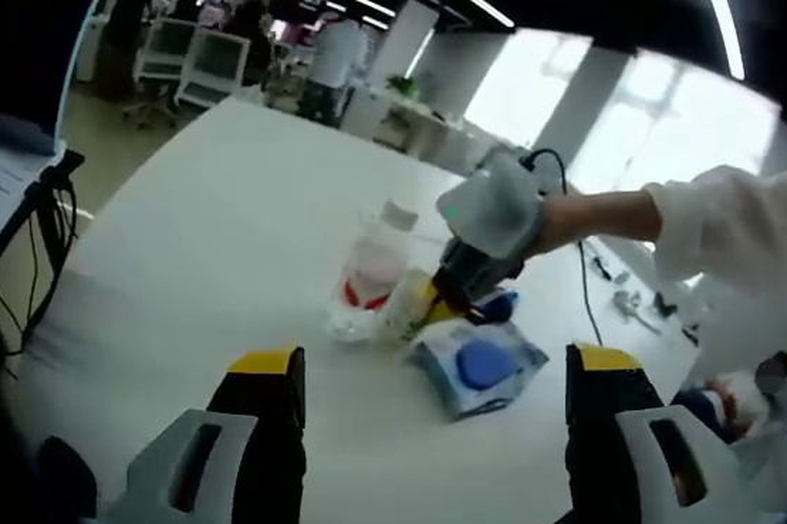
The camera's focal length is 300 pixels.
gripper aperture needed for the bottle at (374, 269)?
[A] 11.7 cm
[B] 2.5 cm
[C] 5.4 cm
[C]

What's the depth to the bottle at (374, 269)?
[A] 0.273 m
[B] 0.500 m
[A]

